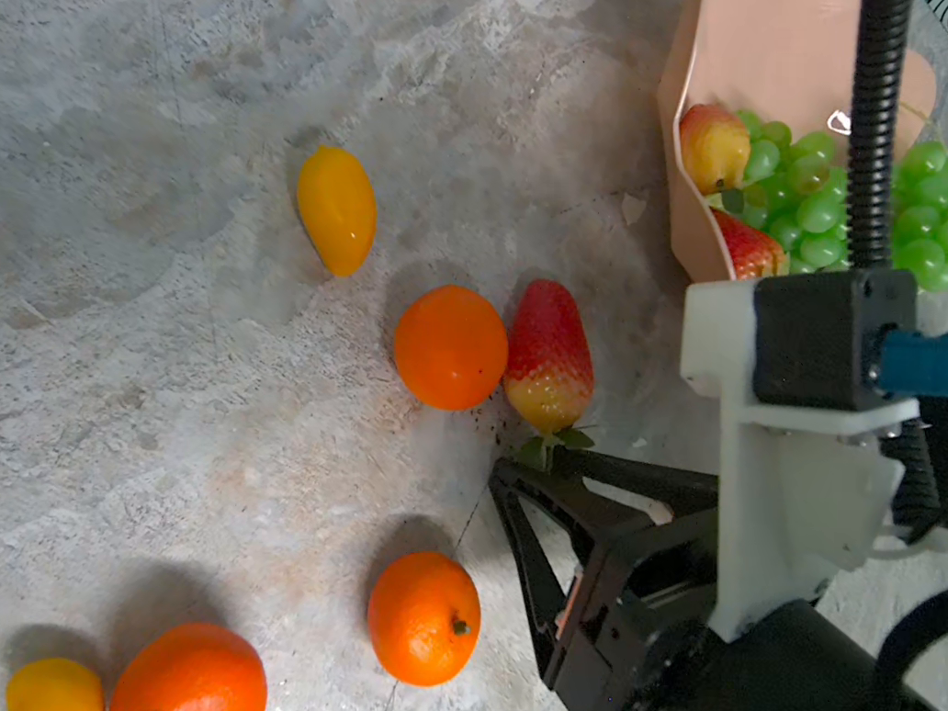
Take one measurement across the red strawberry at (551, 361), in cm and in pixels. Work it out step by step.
True span: about 5.9 cm
Edges: (542, 432), (561, 286)
Span in the image = sqrt((561 - 542)^2 + (432 - 286)^2) = 147 px
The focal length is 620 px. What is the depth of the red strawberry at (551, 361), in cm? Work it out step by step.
Distance = focal length * true span / span in the image = 620 * 5.9 / 147 = 24.9 cm
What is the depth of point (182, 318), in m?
0.193
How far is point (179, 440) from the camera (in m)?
0.192
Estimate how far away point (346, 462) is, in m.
0.223
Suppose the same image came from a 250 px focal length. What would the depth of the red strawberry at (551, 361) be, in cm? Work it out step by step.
Distance = focal length * true span / span in the image = 250 * 5.9 / 147 = 10.0 cm
